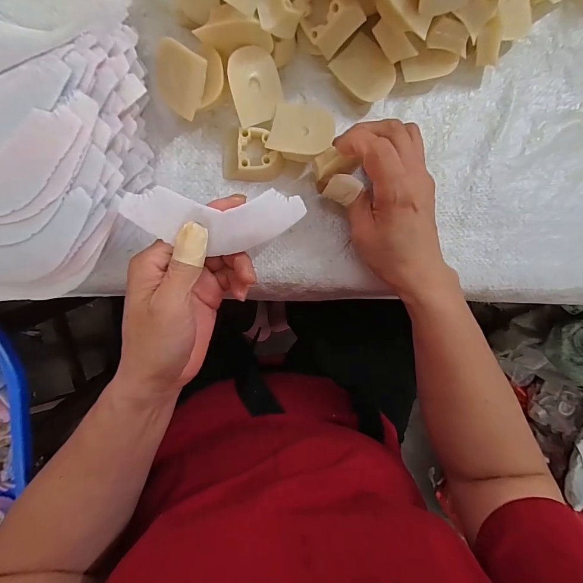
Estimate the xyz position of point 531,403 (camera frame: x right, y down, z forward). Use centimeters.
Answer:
(68.9, 32.0, 99.9)

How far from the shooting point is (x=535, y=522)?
0.739 feet

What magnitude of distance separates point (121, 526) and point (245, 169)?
0.934 feet

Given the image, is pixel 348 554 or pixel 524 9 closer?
pixel 348 554

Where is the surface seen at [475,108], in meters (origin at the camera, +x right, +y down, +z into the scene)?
(0.157, -0.156, 0.297)

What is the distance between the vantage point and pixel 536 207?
0.310 metres

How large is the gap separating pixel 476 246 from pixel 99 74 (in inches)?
11.93

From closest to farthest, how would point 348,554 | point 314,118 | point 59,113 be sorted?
1. point 59,113
2. point 348,554
3. point 314,118

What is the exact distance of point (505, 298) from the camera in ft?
1.080

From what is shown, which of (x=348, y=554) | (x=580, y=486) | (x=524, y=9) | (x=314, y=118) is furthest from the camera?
(x=580, y=486)

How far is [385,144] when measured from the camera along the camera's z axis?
0.214 metres

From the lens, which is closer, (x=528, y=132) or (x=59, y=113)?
(x=59, y=113)

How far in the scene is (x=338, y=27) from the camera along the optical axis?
0.794 ft

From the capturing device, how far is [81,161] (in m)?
0.200

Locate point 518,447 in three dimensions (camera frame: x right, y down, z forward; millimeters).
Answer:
(174, 120, 267)

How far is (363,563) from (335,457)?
0.074 m

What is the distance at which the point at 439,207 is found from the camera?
0.297 metres

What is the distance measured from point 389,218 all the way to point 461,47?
161mm

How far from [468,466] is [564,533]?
0.069 meters

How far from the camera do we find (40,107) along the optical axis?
19.2 centimetres

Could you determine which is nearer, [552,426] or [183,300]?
[183,300]

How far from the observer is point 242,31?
221 millimetres

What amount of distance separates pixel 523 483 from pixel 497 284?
16.0 cm
